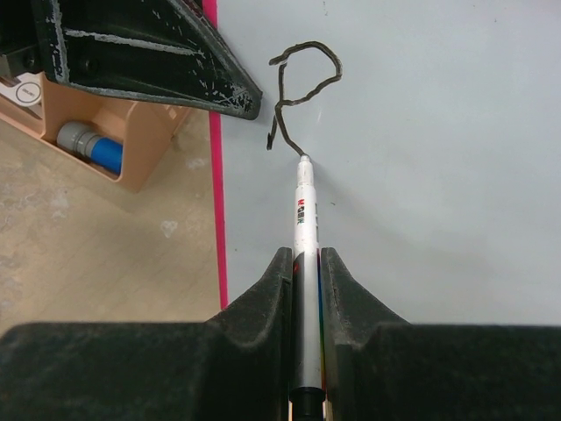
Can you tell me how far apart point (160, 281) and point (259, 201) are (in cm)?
19.4

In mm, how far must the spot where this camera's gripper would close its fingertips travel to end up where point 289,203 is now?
74

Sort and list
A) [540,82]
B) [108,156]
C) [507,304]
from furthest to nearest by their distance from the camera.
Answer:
[108,156], [507,304], [540,82]

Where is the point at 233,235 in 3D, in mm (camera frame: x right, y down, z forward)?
(-29, 16, 242)

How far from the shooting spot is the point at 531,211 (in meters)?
0.203

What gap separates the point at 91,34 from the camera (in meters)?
0.157

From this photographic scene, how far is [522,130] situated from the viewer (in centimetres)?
17.4

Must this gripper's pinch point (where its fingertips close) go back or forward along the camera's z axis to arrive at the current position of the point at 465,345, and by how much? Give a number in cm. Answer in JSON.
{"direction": "back", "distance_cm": 11.8}

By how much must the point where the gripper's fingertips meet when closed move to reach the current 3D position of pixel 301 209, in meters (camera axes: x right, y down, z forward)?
(-0.002, -0.018, 0.014)

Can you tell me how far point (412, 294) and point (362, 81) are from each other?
0.506ft

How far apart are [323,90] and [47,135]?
0.293 meters

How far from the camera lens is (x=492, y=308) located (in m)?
0.255

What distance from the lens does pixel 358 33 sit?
0.158 m

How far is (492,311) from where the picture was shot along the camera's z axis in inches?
10.14

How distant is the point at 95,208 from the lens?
0.386m

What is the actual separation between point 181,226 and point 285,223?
18.1cm

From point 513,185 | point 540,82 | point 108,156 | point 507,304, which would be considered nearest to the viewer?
point 540,82

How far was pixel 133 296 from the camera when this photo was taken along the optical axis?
368 millimetres

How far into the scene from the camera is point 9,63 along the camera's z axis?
0.491 ft

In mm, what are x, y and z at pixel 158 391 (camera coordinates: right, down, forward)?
(-10, 15, 31)

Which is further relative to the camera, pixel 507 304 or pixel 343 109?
pixel 507 304

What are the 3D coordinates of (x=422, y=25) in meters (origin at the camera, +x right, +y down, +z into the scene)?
(0.059, -0.076, 0.153)

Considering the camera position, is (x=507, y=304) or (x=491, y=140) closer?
(x=491, y=140)

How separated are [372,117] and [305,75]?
1.46 inches

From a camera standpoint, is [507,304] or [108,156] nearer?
[507,304]

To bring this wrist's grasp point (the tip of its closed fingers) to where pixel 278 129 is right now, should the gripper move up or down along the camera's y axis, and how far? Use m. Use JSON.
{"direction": "up", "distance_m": 0.058}

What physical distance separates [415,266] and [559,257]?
88 mm
